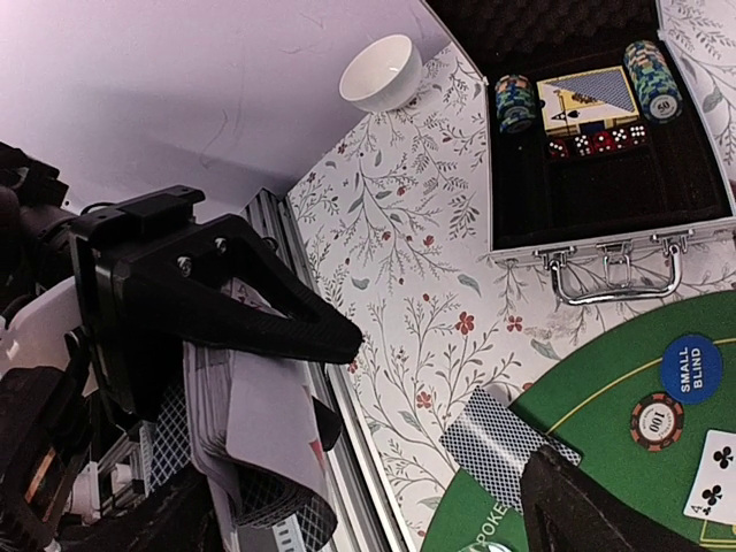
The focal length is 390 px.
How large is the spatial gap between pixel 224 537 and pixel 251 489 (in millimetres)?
17

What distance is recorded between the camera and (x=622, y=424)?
223 millimetres

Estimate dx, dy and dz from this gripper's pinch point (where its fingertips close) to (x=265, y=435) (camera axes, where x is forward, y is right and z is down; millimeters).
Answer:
(-6, -27, -13)

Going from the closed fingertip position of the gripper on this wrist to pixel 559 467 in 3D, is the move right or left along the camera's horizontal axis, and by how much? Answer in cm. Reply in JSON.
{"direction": "right", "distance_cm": 4.2}

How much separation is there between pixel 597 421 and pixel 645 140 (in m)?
0.228

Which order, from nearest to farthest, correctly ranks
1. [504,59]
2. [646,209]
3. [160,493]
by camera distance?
[160,493] < [646,209] < [504,59]

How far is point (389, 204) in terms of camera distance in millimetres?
446

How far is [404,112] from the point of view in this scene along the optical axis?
49.0cm

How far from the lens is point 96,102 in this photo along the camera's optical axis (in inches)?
17.07

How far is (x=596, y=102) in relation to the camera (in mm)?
290

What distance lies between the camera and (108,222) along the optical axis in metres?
0.111

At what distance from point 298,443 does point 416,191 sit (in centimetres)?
36.6

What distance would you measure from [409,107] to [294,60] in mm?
184

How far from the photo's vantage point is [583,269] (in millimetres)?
283

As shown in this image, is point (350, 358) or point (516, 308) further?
point (516, 308)

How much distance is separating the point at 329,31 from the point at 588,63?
1.162 ft

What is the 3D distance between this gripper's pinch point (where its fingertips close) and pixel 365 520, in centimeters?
28.9

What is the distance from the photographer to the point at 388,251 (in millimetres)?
422

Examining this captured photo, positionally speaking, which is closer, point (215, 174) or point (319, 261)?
point (319, 261)

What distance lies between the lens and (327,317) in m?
0.131

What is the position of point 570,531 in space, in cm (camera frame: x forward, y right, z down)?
(6.8, 4.6, 5.9)

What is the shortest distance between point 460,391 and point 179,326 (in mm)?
260

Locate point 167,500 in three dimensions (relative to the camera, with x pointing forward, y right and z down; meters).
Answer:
(0.066, -0.043, 0.048)

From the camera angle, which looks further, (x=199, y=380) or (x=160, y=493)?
(x=199, y=380)

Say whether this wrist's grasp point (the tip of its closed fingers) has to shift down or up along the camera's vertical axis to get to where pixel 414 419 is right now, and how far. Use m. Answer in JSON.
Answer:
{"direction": "down", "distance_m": 0.077}

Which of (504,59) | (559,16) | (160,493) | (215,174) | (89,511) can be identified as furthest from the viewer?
(89,511)

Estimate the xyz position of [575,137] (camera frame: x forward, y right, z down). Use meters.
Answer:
(0.301, 0.183, -0.121)
